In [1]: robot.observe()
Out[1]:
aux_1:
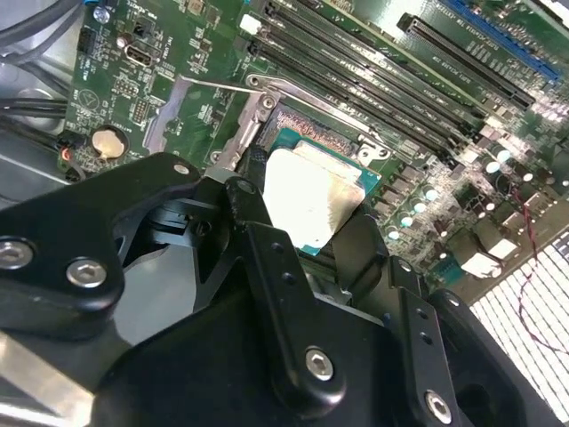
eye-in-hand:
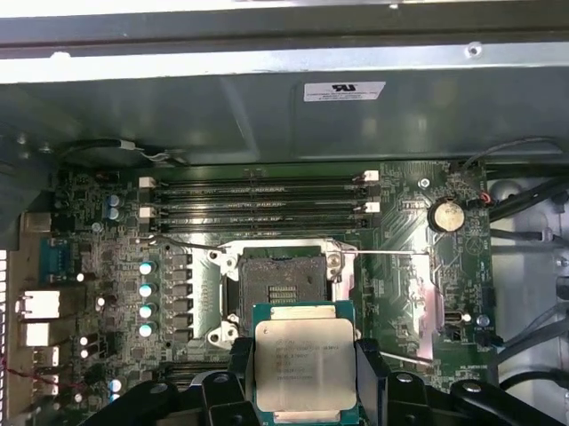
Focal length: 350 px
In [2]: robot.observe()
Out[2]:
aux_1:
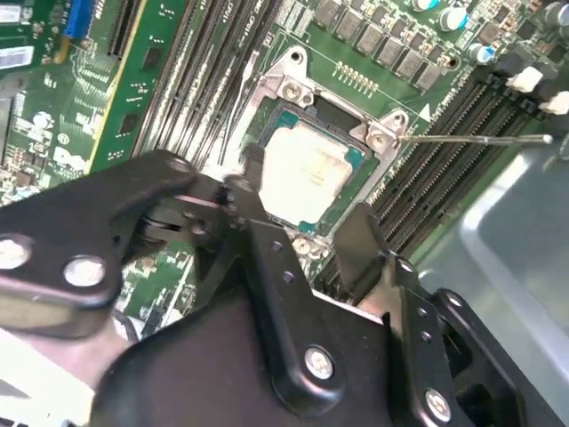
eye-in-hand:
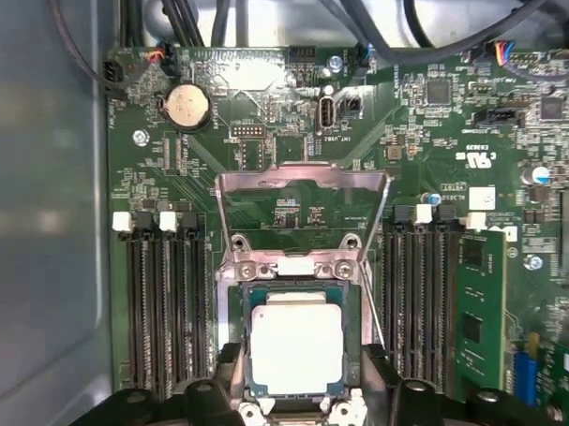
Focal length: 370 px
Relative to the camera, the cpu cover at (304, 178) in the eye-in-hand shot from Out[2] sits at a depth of 0.183 metres.
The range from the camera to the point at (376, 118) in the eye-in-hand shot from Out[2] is 0.183 metres.
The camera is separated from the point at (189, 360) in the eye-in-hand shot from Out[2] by 0.182 metres.
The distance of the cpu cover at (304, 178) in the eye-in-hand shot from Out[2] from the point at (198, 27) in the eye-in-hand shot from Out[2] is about 0.099 metres.
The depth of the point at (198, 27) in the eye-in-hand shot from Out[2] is 0.195 metres.
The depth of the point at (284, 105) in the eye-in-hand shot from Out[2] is 0.182 metres.
